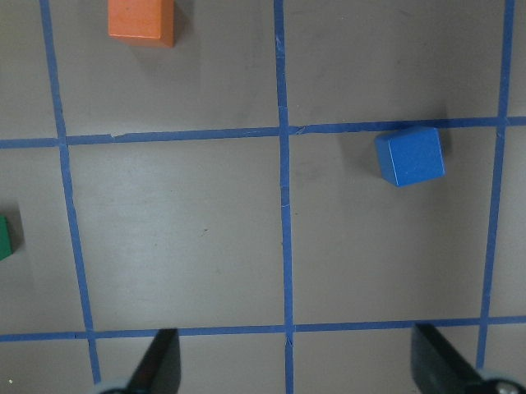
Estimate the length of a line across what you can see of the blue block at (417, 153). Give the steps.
Physical size ≈ 6.1 cm
Endpoints: (380, 163), (440, 148)
Size in pixels = √((440 − 380)² + (163 − 148)²) = 62 px
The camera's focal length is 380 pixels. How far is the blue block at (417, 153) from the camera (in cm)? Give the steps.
Distance = focal length × physical size / size in pixels = 380 × 6.1 / 62 = 37.4 cm
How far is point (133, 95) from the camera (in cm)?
41.1
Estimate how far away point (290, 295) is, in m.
0.457
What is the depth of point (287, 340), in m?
0.470
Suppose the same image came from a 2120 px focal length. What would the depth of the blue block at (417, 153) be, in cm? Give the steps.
Distance = focal length × physical size / size in pixels = 2120 × 6.1 / 62 = 208.6 cm
